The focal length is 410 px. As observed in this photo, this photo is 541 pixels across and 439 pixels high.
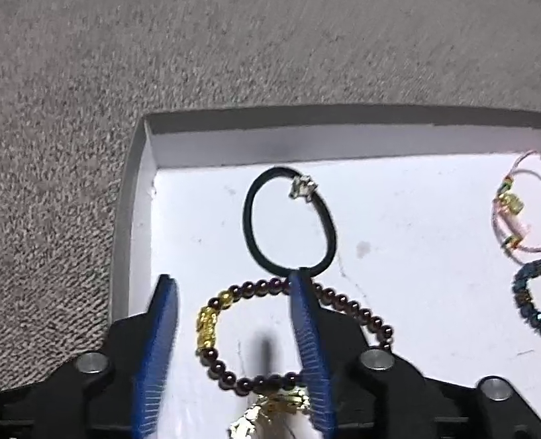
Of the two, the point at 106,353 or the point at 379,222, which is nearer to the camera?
the point at 106,353

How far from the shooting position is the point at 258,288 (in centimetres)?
16.0

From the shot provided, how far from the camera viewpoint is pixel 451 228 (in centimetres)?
19.6

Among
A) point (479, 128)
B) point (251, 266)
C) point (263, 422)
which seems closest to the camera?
point (263, 422)

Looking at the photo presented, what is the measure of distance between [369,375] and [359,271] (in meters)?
0.10

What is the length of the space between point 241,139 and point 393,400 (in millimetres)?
145

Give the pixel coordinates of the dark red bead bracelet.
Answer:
(289, 336)

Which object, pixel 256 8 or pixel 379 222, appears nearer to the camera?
pixel 379 222

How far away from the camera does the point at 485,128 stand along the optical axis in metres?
0.22

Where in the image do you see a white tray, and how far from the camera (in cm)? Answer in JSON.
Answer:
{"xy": [140, 171], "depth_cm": 16.7}

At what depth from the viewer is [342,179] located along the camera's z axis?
0.20 m

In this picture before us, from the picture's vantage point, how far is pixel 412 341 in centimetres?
15.7

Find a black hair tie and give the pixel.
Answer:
[289, 220]

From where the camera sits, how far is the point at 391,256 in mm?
181

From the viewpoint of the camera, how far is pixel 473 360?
6.04 inches

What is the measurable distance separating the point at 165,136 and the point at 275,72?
11.5 cm

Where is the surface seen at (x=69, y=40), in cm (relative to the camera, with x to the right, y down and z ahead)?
(-15.0, -13.3, 25.8)

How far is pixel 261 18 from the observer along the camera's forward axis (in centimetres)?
31.5

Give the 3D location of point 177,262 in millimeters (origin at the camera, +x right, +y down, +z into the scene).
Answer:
(-38, 18, 164)

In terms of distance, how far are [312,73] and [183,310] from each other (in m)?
0.19
